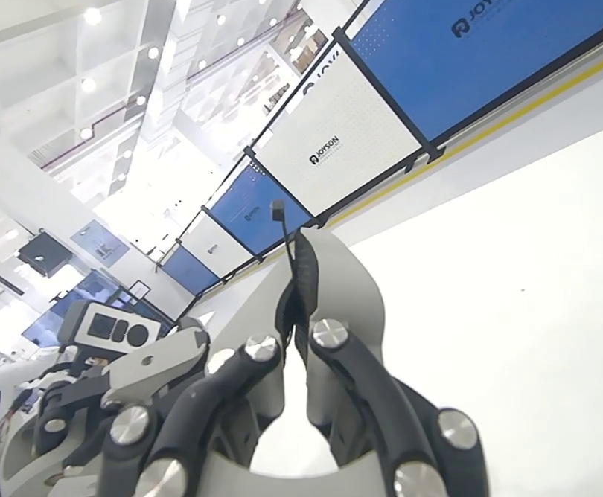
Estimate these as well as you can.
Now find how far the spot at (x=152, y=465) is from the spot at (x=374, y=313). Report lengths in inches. 2.6 in.
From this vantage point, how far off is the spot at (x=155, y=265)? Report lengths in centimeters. 389.8 cm.
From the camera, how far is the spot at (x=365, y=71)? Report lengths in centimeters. 192.0 cm.
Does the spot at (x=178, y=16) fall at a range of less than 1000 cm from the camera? Yes.
